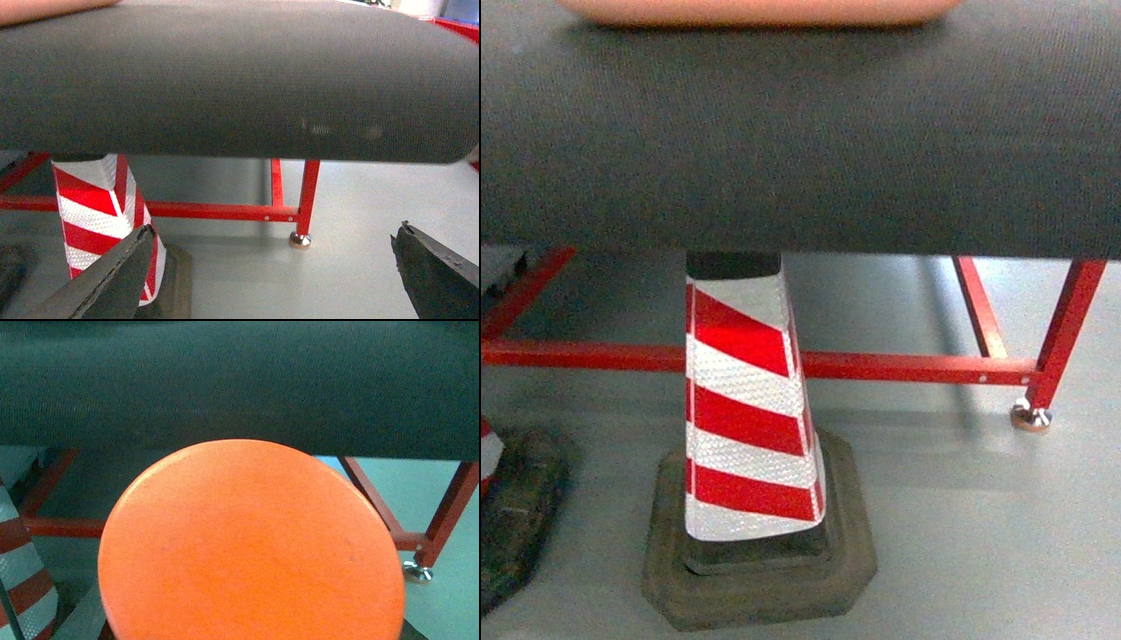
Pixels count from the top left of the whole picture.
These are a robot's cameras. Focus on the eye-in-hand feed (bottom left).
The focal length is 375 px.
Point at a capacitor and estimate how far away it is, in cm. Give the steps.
Pixel: (252, 568)
Endpoints: (97, 566), (400, 566)
Size in pixels = 400 - 97 = 303 px
Actual size: about 5.2 cm
Depth = focal length * actual size / size in pixels = 375 * 5.2 / 303 = 6.4 cm
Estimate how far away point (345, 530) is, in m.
0.06
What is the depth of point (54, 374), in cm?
19.4
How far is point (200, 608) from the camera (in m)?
0.06
